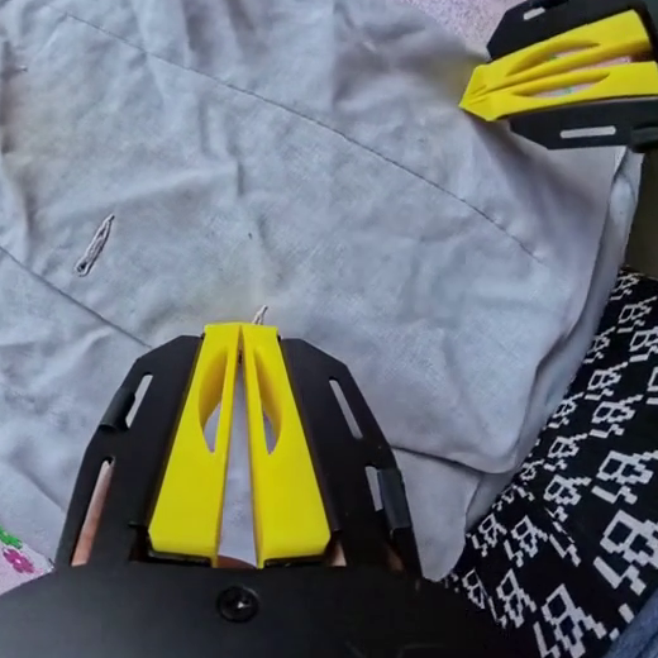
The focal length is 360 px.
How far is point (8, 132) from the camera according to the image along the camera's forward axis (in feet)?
0.383

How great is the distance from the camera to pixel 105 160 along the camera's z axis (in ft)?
0.446

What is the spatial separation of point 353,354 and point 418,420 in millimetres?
48

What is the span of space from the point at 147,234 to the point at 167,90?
76 mm

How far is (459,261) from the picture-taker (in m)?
0.166

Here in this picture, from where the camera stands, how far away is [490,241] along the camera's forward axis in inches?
6.78

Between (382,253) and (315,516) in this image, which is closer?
(315,516)

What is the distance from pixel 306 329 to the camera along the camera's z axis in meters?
0.159

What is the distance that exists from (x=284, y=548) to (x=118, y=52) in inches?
8.87

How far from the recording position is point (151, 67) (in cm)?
13.7

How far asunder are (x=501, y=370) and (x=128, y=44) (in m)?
0.257

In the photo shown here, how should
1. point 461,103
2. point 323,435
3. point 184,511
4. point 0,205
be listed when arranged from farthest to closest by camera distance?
point 461,103
point 0,205
point 323,435
point 184,511

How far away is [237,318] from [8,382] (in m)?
0.130

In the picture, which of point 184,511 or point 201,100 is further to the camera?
point 201,100

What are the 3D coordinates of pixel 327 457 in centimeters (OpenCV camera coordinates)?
(0.0, 2.9, 7.9)

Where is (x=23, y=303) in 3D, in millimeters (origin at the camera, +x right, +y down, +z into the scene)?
(-147, -14, 130)

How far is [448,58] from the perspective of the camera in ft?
0.546

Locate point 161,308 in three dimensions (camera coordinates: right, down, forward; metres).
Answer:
(-0.075, -0.010, 0.149)

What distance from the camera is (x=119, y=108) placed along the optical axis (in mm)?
135

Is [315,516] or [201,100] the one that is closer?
[315,516]

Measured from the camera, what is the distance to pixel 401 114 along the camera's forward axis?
0.163 m

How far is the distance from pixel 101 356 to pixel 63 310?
30mm

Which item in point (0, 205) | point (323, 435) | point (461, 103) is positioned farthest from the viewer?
point (461, 103)
